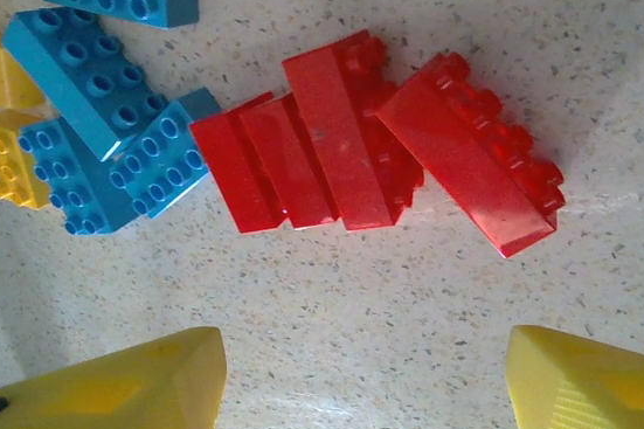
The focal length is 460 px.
Is less or more of the red block located at (445, 122) found on the photo's right half than on its left half?
Answer: More.
Which way would a fan aimed from the red lego located at (277, 132) at the red block located at (445, 122) push the air, left or right as seen by the camera?
Answer: Right.
